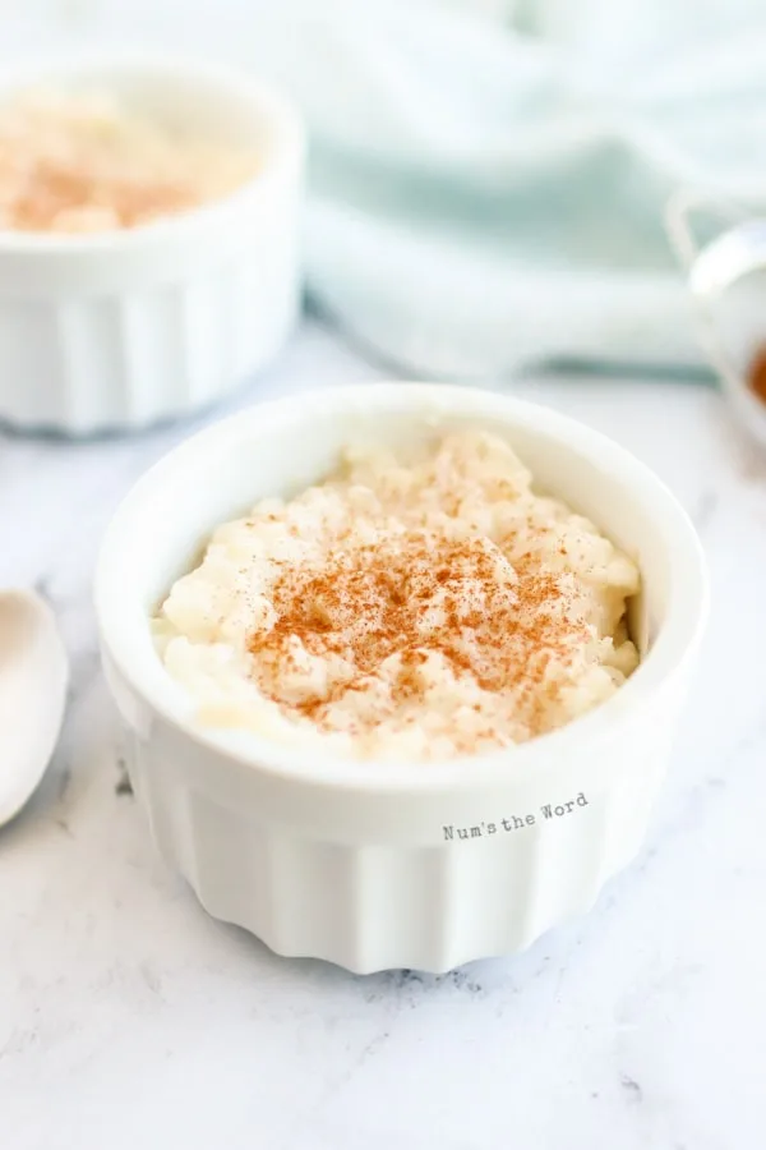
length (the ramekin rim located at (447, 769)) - 3.5 in.
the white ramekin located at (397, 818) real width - 3.5 in.
